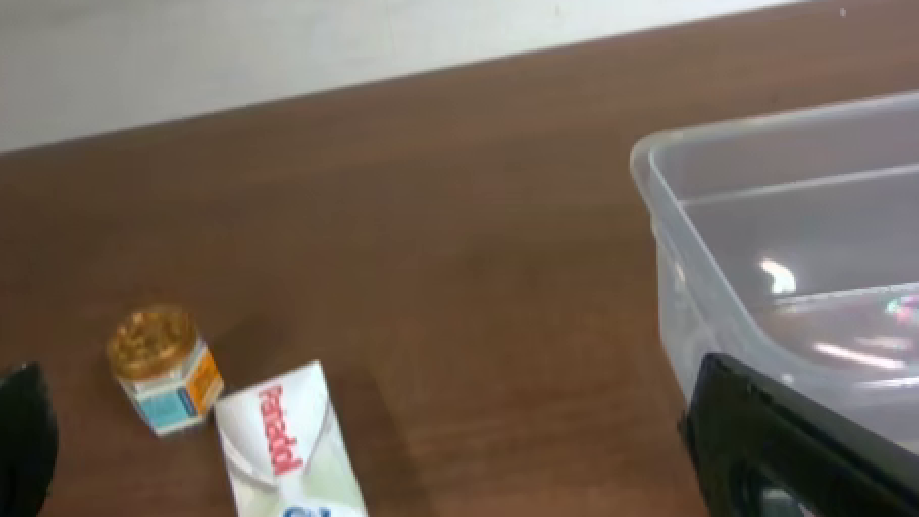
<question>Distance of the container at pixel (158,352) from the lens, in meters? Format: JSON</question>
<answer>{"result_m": 0.291}</answer>
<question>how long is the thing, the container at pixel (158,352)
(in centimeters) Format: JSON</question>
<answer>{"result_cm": 6.0}</answer>
